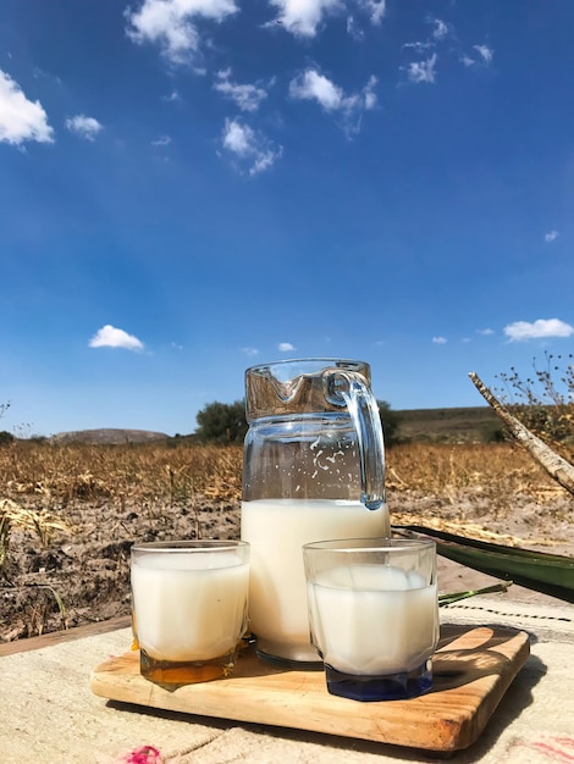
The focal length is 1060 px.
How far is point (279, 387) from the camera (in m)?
0.809
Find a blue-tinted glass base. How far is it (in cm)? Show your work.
Position in the image: (380, 684)
Edges: (327, 686), (431, 682)
Span in the image = sqrt((431 - 327)^2 + (686 - 682)^2) = 104 px
Physical span: about 6.7 cm
Distance from the camera = focal length * physical span / span in the image = 1060 * 6.7 / 104 = 68.3 cm
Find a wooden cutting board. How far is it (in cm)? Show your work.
Position in the image: (318, 710)
Edges: (94, 692), (508, 685)
Span in the image = sqrt((508 - 94)^2 + (692 - 685)^2) = 414 px
Physical span: about 27.2 cm
Distance from the camera = focal length * physical span / span in the image = 1060 * 27.2 / 414 = 69.6 cm
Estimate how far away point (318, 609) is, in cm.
69.8
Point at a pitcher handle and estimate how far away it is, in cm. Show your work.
Position in the image: (364, 433)
Edges: (349, 371), (381, 505)
Span in the image = sqrt((381 - 349)^2 + (505 - 371)^2) = 138 px
Physical span: about 9.7 cm
Distance from the camera = focal length * physical span / span in the image = 1060 * 9.7 / 138 = 74.5 cm
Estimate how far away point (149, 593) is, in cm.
73.4
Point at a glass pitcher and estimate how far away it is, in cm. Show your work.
Position in the image: (304, 486)
Edges: (277, 659), (326, 359)
Span in the image = sqrt((326 - 277)^2 + (659 - 359)^2) = 304 px
Physical span: about 22.4 cm
Distance from the camera = focal length * physical span / span in the image = 1060 * 22.4 / 304 = 78.1 cm
